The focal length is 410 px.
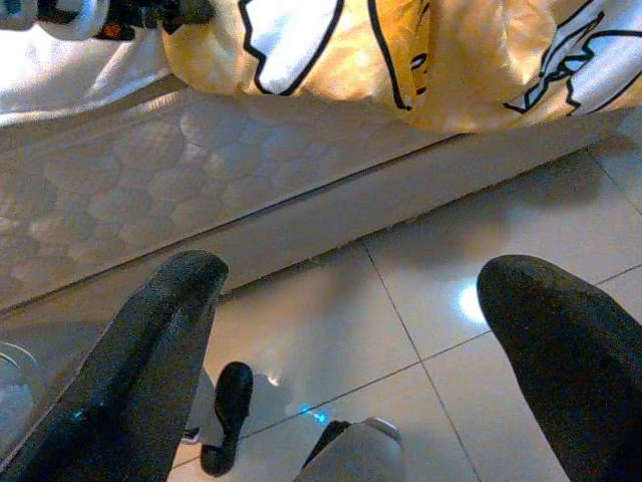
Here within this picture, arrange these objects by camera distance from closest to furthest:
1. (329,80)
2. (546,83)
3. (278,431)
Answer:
(329,80) → (546,83) → (278,431)

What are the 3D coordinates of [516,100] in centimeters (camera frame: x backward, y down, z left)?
(-47.8, -16.2, -23.2)

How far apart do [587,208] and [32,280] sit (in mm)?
953

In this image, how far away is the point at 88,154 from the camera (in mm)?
376

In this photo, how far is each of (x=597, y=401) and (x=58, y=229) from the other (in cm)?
50.6

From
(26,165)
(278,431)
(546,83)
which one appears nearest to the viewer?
(26,165)

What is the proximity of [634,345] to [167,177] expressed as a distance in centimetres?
43.7

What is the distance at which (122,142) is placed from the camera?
378mm

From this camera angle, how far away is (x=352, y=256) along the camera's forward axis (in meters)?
0.800

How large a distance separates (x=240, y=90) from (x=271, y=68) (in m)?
0.043

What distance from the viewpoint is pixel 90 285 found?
567 mm

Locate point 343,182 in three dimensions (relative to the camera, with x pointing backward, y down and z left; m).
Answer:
(-0.574, -0.078, -0.034)

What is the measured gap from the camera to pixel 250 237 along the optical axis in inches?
24.27

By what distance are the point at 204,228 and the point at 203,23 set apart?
0.290 metres

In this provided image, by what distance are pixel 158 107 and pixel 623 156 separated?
2.991 feet

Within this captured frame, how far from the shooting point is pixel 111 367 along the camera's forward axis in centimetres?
6.0

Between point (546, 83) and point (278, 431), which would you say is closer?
point (546, 83)

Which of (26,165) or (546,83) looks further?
(546,83)

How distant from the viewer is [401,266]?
0.785m

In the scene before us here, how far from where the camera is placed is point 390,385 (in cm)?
70.4

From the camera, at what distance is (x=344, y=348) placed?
73.6cm

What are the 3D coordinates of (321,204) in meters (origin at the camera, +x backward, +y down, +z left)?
(-0.605, -0.050, -0.003)

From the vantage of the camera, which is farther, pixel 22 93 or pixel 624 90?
pixel 624 90
